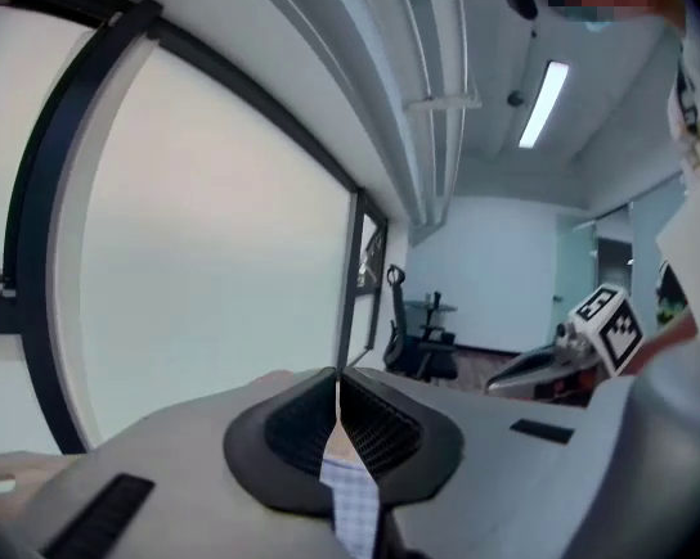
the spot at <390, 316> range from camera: 2.44 meters.
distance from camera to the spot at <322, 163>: 1.15 meters.
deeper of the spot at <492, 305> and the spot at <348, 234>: The spot at <492, 305>.
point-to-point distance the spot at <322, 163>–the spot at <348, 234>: 0.62 meters.
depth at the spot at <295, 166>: 0.96 meters.
